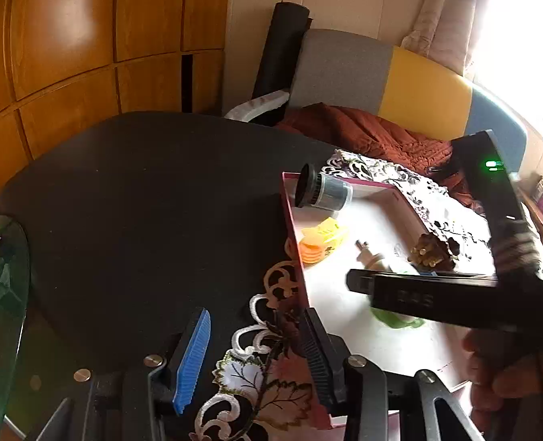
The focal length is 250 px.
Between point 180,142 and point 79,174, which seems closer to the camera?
point 79,174

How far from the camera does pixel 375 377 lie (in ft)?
0.194

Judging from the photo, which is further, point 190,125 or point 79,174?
point 190,125

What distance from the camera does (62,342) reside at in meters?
0.143

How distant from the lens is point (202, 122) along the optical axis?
547 millimetres

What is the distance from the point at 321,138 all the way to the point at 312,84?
1.163ft

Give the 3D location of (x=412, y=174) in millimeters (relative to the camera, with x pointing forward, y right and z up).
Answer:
(451, 295, 103)

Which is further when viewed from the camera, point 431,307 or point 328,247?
point 328,247

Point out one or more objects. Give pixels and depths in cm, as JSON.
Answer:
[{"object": "bench", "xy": [147, 208], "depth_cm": 29.3}]

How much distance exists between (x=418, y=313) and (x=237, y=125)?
54.0 cm

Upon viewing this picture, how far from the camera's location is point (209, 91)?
1.206 meters

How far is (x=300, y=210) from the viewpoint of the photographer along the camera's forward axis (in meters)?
0.318

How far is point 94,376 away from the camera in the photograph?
2.07 inches

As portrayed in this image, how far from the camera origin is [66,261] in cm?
20.9

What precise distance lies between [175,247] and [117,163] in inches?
9.86

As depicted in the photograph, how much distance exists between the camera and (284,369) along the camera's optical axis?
0.165 m

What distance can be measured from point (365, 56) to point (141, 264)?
42.08 inches

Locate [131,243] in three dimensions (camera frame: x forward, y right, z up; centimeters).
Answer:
(24.5, -15.7, -2.3)
